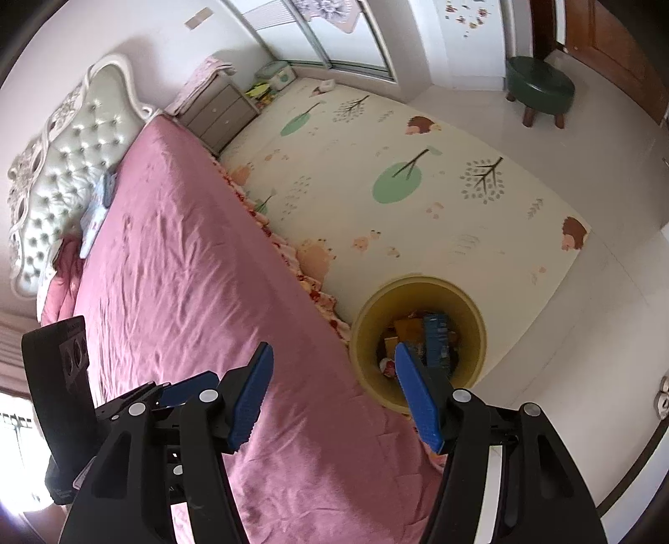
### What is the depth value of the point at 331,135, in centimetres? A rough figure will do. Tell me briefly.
In camera coordinates, the point at 331,135 has a depth of 110 cm.

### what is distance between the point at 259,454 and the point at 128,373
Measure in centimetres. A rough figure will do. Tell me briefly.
The distance separating the point at 259,454 and the point at 128,373 is roughly 48 cm.

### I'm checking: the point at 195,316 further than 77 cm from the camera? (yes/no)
no

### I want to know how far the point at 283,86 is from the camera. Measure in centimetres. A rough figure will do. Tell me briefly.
The point at 283,86 sits 145 cm from the camera.

